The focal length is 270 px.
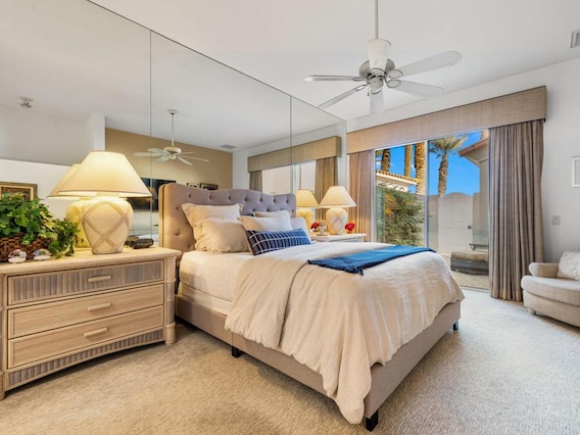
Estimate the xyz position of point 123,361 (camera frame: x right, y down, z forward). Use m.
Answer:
(-1.24, 1.08, 2.06)

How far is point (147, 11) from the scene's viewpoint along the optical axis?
247 centimetres

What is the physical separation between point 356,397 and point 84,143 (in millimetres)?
2774

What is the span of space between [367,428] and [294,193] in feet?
11.0

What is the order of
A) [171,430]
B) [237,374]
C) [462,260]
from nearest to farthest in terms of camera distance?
[171,430] → [237,374] → [462,260]

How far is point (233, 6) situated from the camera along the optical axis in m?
2.38

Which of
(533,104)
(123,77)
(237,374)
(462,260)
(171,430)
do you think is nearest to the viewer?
(171,430)

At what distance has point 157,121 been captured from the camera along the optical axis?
2.83 m

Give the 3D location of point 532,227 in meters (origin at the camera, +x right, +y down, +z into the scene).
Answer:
(3.03, 0.12, 3.31)

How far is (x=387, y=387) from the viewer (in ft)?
4.75

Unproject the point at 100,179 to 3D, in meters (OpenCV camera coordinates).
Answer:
(-1.40, -0.28, 2.05)

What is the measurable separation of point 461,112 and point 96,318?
15.7 ft

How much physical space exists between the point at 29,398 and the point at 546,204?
5.18 metres

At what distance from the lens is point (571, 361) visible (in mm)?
1963

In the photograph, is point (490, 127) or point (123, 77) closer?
point (123, 77)

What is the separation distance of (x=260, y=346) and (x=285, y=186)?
8.81ft

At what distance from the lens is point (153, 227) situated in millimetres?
2771

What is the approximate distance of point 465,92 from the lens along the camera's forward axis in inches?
150

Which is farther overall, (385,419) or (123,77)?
(123,77)

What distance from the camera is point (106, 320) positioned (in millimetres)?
2006

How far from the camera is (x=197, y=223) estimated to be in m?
2.79

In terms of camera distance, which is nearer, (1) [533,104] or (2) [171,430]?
(2) [171,430]

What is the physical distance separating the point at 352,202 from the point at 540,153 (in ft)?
7.97
